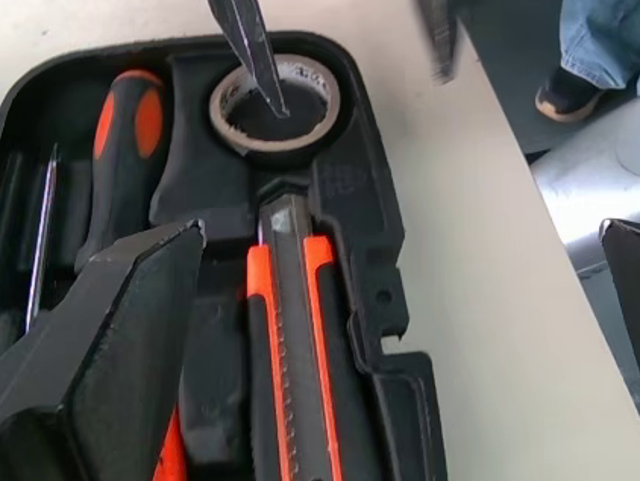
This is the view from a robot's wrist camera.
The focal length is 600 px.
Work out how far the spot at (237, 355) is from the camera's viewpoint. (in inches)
7.2 inches.
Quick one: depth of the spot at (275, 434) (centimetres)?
17.0 centimetres.
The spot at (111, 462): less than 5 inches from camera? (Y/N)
Y.
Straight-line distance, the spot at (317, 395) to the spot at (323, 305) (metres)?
0.027 metres.
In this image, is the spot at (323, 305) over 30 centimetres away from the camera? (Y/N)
N.
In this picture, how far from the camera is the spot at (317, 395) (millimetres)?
174 millimetres.
